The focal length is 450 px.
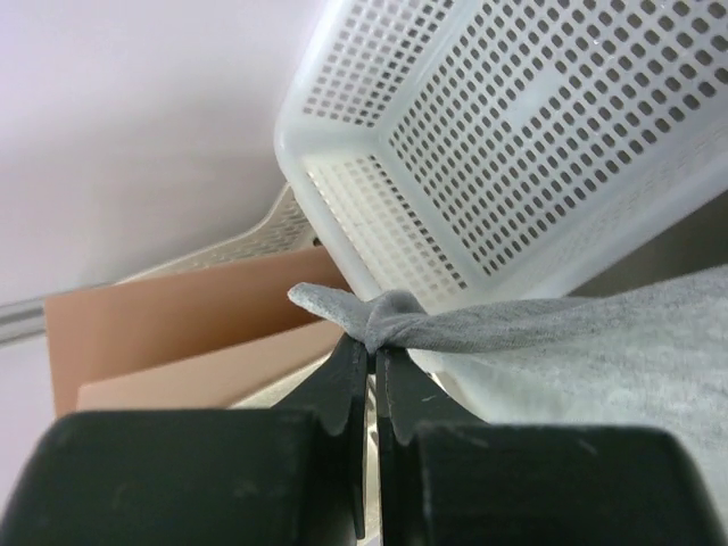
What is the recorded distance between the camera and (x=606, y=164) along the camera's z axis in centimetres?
31.4

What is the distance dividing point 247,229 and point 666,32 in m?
0.45

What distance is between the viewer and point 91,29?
25.7 cm

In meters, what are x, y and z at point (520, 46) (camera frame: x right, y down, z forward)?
(0.113, -0.171, 0.331)

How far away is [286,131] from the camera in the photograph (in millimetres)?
397

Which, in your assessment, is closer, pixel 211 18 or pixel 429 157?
pixel 211 18

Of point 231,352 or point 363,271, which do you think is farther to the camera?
point 363,271

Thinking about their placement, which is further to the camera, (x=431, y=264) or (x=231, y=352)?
(x=431, y=264)

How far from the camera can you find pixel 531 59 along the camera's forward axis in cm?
32.8

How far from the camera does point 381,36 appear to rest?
35.5 centimetres

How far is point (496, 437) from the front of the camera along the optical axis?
0.03 m

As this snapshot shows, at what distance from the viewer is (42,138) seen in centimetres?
29.8

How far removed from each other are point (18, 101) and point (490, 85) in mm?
328

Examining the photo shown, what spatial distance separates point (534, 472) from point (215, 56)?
356 millimetres

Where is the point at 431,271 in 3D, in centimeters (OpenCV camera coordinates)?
(5.5, -0.2, 39.7)

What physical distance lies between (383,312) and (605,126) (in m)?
0.26

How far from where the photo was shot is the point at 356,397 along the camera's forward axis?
0.278 feet
